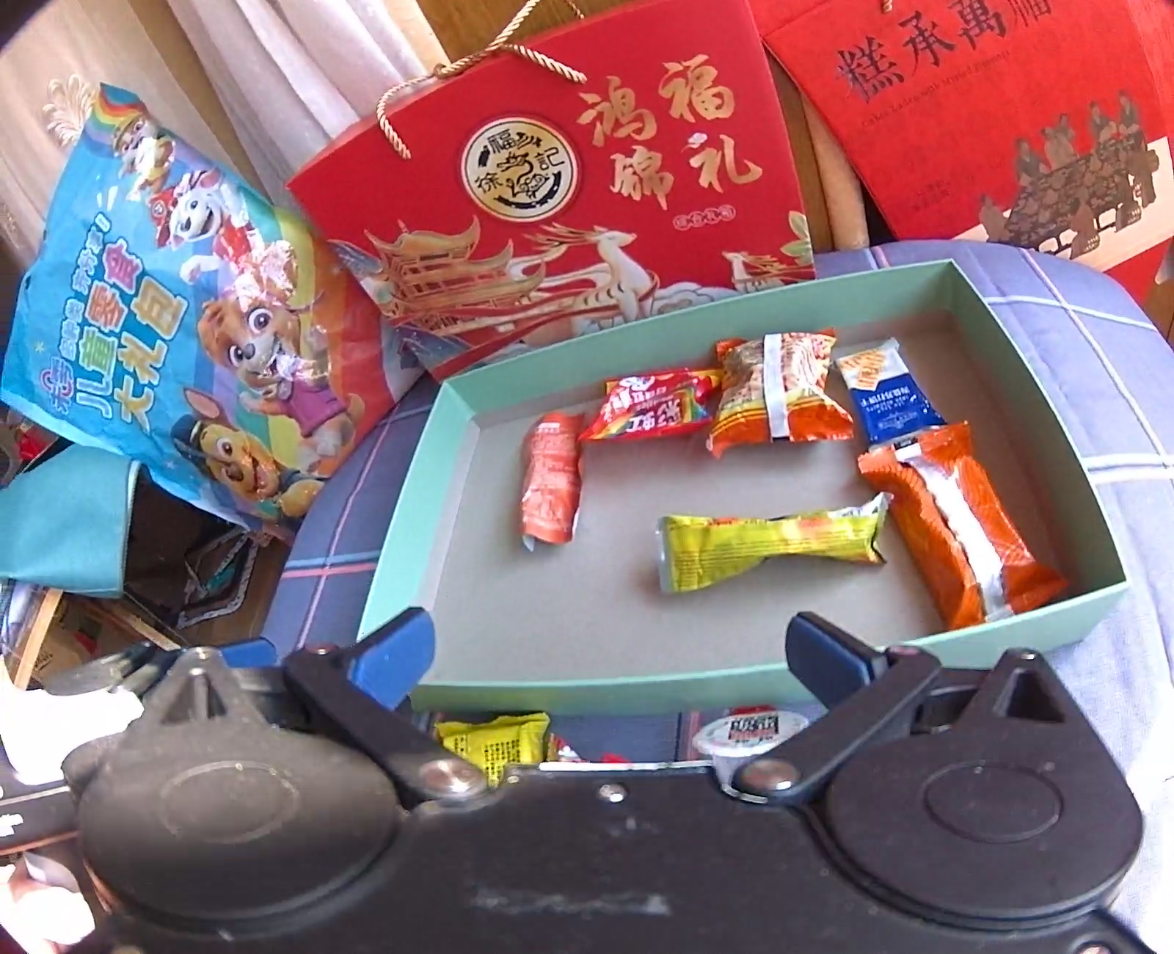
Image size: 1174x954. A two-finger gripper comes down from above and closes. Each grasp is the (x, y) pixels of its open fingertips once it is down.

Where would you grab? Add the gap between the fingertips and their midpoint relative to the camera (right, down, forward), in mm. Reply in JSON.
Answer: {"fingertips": [[746, 513], [754, 611]], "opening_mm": 58, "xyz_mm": [72, 38, 268]}

